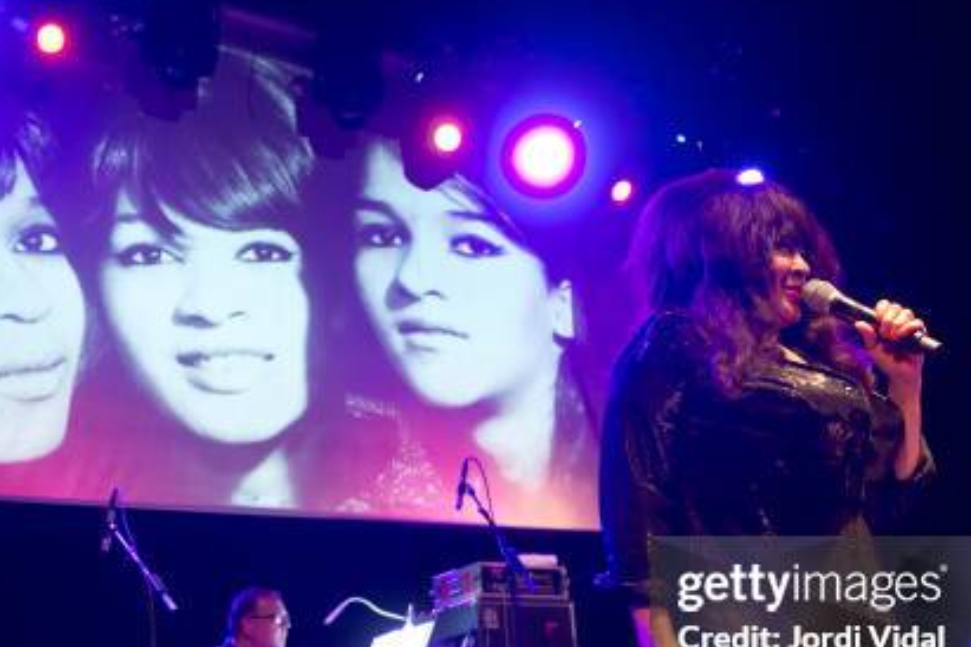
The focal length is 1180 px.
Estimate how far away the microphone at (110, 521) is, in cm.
391.6
